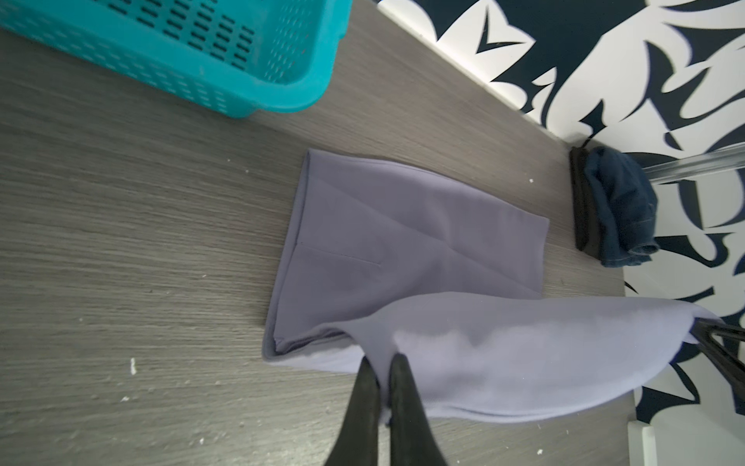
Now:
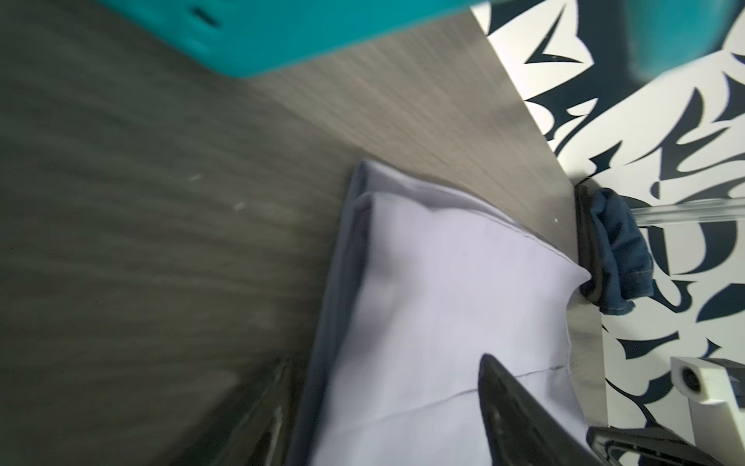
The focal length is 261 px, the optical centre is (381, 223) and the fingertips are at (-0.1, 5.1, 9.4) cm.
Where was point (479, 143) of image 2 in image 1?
[417, 125]
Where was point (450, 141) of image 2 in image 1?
[385, 127]
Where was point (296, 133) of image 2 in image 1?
[257, 138]
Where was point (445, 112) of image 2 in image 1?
[378, 108]
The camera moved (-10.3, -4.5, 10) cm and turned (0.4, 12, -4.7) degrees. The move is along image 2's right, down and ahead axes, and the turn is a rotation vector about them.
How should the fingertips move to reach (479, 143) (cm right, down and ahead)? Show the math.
Same point in image 1: (417, 125)
Lens distortion: small
Corrected for the turn = (417, 125) rotated by (-0.4, -12, 4.7) degrees = (370, 129)
Shift in x = 370 - 479 = -109 px
Pixels from centre = 370 - 381 = -11 px
Depth = (focal length * move right - pixels from centre * move ahead) / shift = (261 * (-10.3) - (-11) * 10) / (-109) = (-2688.3 - (-110)) / (-109) = -2578.3 / (-109) = 23.7 cm
Right of the camera ~ 8.9 cm
Down from the camera ~ -6.7 cm
From the fingertips = (right, down, depth) - fingertips = (8.9, -6.7, 23.7) - (-0.1, 5.1, 9.4) = (9.0, -11.8, 14.3) cm
If I closed now, would that point be between the fingertips? no
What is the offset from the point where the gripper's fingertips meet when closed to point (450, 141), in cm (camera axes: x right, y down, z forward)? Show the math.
Same point in image 1: (385, 127)
Lens distortion: small
Corrected for the turn = (385, 127) rotated by (-0.4, -12, 4.7) degrees = (338, 126)
Shift in x = 338 - 450 = -112 px
Pixels from centre = 338 - 381 = -43 px
Depth = (focal length * move right - pixels from centre * move ahead) / shift = (261 * (-10.3) - (-43) * 10) / (-112) = (-2688.3 - (-430)) / (-112) = -2258.3 / (-112) = 20.2 cm
Right of the camera ~ 5.3 cm
Down from the camera ~ -5.9 cm
From the fingertips = (right, down, depth) - fingertips = (5.3, -5.9, 20.2) - (-0.1, 5.1, 9.4) = (5.4, -11.0, 10.8) cm
If I closed now, would that point be between the fingertips? no
